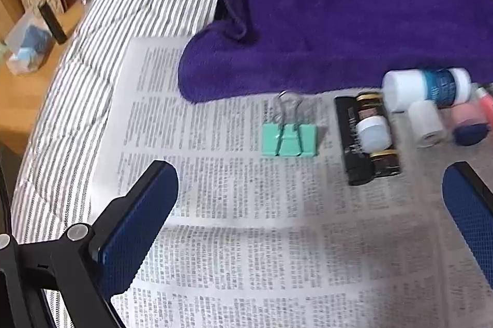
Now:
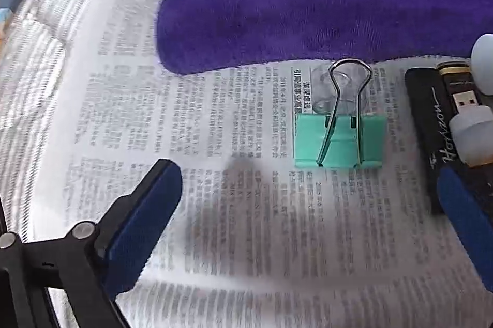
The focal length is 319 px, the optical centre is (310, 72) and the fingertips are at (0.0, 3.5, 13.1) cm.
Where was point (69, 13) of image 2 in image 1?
[109, 60]
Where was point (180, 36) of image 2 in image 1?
[193, 81]
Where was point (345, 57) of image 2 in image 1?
[296, 91]
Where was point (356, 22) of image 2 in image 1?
[303, 70]
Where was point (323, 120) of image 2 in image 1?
[277, 127]
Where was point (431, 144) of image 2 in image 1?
[347, 142]
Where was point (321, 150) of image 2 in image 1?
[277, 145]
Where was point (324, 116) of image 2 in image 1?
[278, 124]
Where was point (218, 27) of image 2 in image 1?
[217, 75]
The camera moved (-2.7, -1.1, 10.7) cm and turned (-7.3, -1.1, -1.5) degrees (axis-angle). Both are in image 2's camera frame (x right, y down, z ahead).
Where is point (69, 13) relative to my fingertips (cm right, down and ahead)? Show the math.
Match in image 1: (109, 60)
Lens distortion: too large to triangulate
Depth ≈ 18.8 cm
Right of the camera ≈ -18.3 cm
Down from the camera ≈ -4.6 cm
From the fingertips = (right, down, depth) - fingertips = (-18.3, -4.6, 18.8) - (0.0, 3.5, 13.1) = (-18.3, -8.1, 5.7) cm
Between the fingers? no
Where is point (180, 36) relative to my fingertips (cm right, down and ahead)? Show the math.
Match in image 1: (193, 81)
Lens distortion: small
Corrected for the turn = (193, 81) rotated by (7.3, 1.1, 1.5) degrees = (200, 37)
Parallax in x = 200 - 180 = 20 px
Pixels from centre = 200 - 310 = -110 px
Depth = (focal length * move right - pixels from centre * move ahead) / parallax = (319 * (-2.7) - (-110) * 10.7) / 20 = (-861.3 - (-1177)) / 20 = 315.7 / 20 = 15.8 cm
Right of the camera ≈ -6.9 cm
Down from the camera ≈ -1.9 cm
From the fingertips = (right, down, depth) - fingertips = (-6.9, -1.9, 15.8) - (0.0, 3.5, 13.1) = (-6.9, -5.4, 2.7) cm
Between the fingers? no
